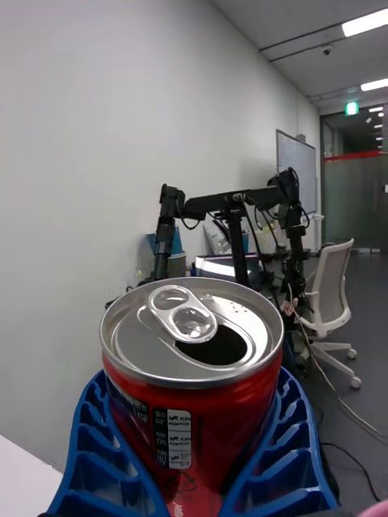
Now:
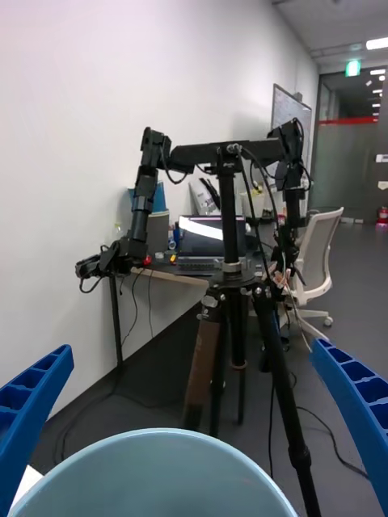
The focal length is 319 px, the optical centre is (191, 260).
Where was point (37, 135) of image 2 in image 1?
[66, 193]
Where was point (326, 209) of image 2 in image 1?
[339, 241]
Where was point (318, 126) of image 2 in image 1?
[324, 162]
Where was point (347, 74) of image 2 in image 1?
[347, 114]
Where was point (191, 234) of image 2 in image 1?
[207, 273]
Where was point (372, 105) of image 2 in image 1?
[375, 138]
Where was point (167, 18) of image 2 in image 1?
[175, 84]
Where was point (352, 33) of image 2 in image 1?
[346, 79]
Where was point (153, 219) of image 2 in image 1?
[172, 261]
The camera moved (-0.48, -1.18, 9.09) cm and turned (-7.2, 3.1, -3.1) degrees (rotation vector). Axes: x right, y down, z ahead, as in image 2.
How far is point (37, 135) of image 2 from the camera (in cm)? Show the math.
In image 1: (66, 193)
Lens distortion: small
With the camera's turn undone = (66, 193) rotated by (7.2, -3.1, 3.1) degrees = (46, 140)
Disparity in x = 46 − 37 = 9 px, too small to triangulate
Depth ≈ 124.2 cm
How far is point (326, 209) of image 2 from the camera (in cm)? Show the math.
In image 1: (339, 241)
Lens distortion: small
With the camera's turn undone = (339, 241) rotated by (7.2, -3.1, 3.1) degrees = (322, 209)
Disparity in x = 322 − 326 = -4 px, too small to triangulate
Depth ≈ 642.7 cm
